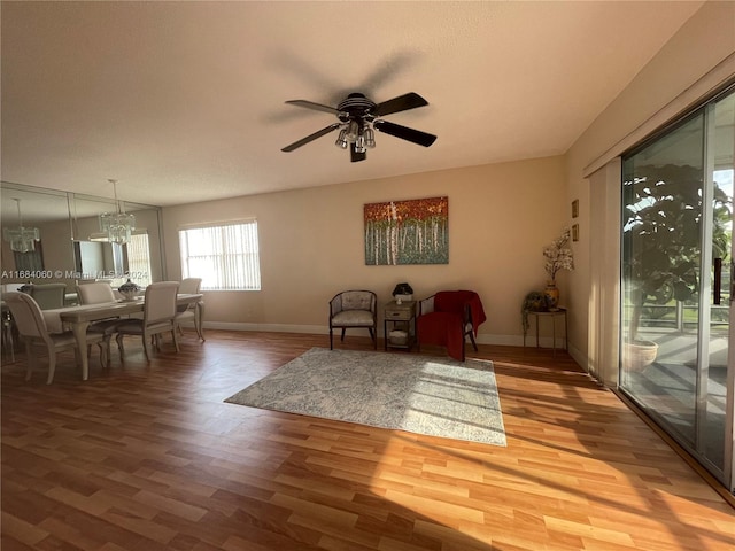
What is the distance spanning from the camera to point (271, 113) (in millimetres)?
2342

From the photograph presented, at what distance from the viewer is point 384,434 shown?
1.99 meters

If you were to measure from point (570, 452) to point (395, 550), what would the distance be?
1.27 m

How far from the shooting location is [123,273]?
532 centimetres

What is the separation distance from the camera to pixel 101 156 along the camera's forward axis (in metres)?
3.12

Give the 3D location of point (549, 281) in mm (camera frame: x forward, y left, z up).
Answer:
(3523, -2265, -79)

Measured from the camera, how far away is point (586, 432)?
1.94m

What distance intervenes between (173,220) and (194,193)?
1401 millimetres

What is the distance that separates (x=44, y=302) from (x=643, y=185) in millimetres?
7019

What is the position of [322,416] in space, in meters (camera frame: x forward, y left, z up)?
(2.24, 0.36, -1.11)

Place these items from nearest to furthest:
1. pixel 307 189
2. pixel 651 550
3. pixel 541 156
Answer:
pixel 651 550
pixel 541 156
pixel 307 189

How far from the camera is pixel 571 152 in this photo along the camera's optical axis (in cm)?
334

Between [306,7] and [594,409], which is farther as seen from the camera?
[594,409]

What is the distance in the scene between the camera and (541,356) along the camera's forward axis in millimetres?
3422

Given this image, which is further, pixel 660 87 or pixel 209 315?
pixel 209 315

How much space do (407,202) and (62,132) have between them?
371cm

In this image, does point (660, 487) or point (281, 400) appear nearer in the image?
point (660, 487)

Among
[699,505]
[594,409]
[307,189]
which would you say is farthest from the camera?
[307,189]

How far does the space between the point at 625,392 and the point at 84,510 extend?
3.77 m

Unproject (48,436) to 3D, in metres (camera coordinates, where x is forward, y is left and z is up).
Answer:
(2.11, 2.37, -1.20)

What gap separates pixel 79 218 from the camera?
464 cm

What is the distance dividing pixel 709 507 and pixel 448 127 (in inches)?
118

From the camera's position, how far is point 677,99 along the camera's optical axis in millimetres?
1594
